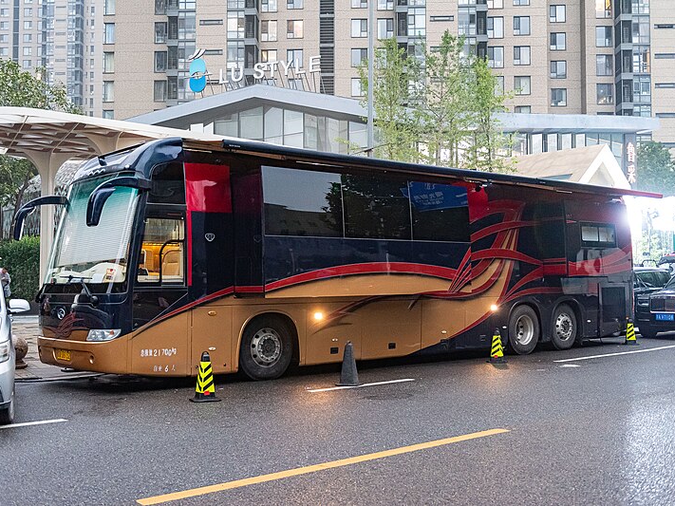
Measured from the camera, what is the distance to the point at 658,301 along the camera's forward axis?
20.1 m

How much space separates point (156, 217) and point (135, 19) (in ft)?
203

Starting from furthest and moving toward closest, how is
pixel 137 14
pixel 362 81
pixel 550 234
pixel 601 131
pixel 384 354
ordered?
1. pixel 137 14
2. pixel 601 131
3. pixel 362 81
4. pixel 550 234
5. pixel 384 354

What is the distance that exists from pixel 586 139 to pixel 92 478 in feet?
157

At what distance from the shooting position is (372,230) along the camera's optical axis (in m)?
12.8

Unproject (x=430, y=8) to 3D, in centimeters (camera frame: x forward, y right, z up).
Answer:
(6582, 770, 2028)

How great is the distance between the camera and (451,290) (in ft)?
46.5

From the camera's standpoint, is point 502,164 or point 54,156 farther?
point 502,164

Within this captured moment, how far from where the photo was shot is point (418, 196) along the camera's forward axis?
13544mm

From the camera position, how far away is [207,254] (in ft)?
37.1

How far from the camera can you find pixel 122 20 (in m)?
67.5

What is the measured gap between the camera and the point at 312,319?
40.7 feet

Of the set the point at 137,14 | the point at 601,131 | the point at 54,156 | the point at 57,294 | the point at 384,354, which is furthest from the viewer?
the point at 137,14

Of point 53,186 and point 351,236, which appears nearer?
point 351,236

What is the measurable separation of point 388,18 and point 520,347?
55384 mm

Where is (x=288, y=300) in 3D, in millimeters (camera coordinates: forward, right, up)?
(12056, -750, -721)

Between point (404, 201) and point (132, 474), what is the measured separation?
7.97 m

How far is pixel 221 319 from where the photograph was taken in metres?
11.4

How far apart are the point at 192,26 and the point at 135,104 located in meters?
8.20

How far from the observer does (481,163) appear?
104 feet

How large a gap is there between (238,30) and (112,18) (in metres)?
11.9

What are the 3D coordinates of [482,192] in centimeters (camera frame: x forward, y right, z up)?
(1500, 274, 115)
